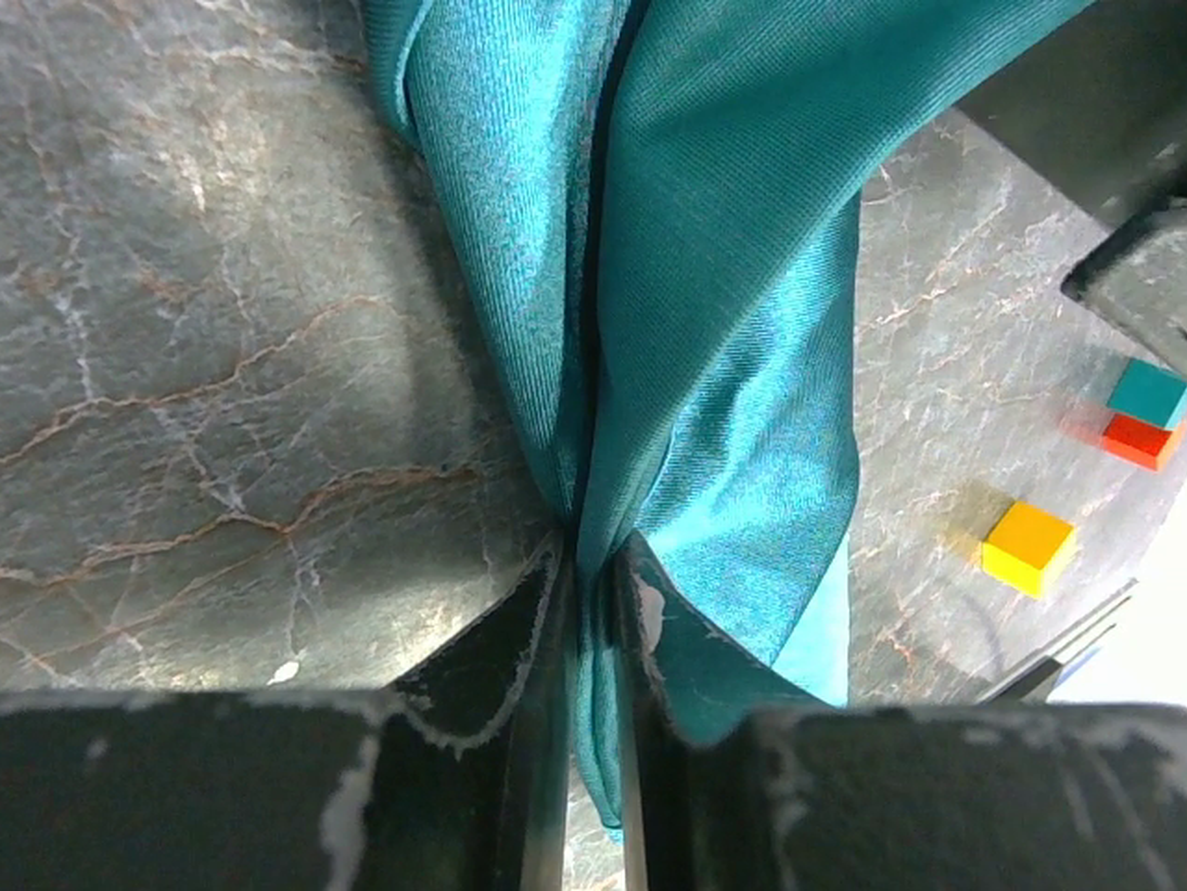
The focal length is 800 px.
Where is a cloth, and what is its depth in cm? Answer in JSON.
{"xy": [650, 223], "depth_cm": 11.7}
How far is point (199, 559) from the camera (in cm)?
10.4
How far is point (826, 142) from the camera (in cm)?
11.0
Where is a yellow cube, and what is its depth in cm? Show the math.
Position in the image: (1028, 546)
Edge pixels: (1009, 582), (1047, 512)
Apparent span = √((1047 − 1009)² + (582 − 512)²) = 80 px
Actual span ≈ 3.3 cm
Depth = focal length × actual span ÷ apparent span = 800 × 3.3 ÷ 80 = 33.0 cm
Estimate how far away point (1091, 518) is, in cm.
45.4
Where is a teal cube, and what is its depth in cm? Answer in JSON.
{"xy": [1152, 394], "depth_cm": 35.8}
